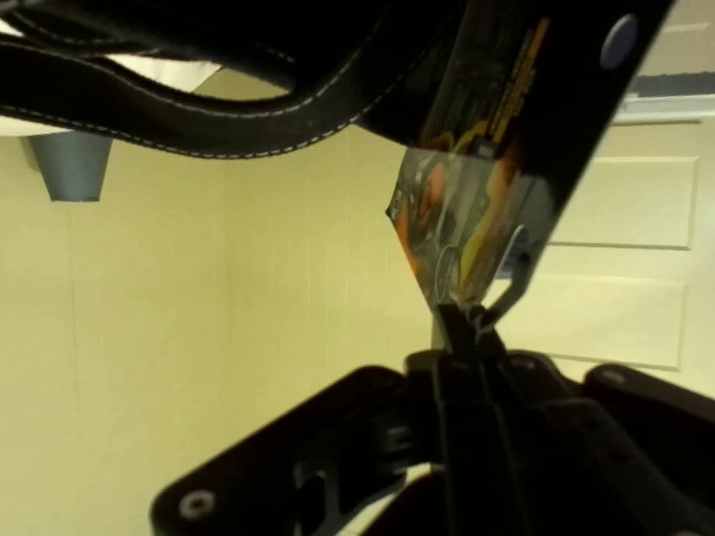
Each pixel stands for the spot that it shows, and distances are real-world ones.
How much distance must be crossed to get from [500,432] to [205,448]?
6.788ft

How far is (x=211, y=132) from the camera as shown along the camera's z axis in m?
0.211

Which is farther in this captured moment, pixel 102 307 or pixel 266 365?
pixel 266 365

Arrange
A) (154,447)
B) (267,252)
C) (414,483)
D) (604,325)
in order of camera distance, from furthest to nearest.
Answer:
(267,252)
(154,447)
(604,325)
(414,483)

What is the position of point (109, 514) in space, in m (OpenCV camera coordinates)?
(-0.742, 0.737, 1.643)

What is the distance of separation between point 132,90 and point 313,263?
1.714 metres

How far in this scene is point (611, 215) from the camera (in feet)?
5.025

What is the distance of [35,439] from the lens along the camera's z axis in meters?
1.442

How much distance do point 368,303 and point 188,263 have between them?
627 mm

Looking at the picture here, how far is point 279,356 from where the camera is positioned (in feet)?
6.573

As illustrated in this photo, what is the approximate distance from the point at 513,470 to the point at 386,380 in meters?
0.037

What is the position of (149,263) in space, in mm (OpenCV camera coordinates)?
(-656, -13, 1736)

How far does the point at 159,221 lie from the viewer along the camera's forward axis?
5.790ft

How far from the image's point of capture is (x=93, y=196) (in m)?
1.432

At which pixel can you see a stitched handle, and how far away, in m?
(243, 129), 0.210 m

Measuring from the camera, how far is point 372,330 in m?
1.871

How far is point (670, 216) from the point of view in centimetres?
148.3

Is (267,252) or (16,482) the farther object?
(267,252)
